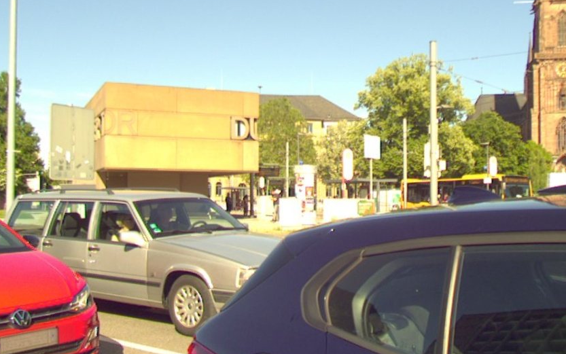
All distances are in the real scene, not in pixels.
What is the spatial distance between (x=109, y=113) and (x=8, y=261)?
3360 cm

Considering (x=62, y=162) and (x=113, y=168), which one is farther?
(x=113, y=168)

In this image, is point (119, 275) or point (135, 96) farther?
point (135, 96)

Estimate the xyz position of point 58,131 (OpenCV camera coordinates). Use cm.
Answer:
(-486, -96, 1466)

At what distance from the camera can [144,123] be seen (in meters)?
38.4

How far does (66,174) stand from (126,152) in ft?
76.9

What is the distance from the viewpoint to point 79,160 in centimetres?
1517

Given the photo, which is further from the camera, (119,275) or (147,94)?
(147,94)

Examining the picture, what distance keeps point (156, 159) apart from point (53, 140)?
945 inches

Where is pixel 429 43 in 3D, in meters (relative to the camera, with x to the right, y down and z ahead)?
(5.61, -4.95, 25.84)

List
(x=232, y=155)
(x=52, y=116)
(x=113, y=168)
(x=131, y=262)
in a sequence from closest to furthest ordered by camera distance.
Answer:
(x=131, y=262)
(x=52, y=116)
(x=113, y=168)
(x=232, y=155)

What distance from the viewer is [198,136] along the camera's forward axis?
3949 cm

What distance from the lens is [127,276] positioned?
286 inches

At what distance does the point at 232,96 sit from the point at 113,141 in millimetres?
7511

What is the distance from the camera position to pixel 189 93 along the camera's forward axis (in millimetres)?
39426

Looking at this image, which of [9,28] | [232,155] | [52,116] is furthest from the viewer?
[232,155]

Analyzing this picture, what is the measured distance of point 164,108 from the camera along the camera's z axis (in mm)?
38830

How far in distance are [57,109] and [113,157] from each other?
23.4 metres

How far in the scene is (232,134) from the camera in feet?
132

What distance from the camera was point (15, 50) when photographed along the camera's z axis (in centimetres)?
1639

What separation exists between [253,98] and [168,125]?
5459mm

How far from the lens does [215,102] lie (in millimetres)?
39997

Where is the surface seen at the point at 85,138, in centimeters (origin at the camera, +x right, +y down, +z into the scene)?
(-445, -84, 1527)
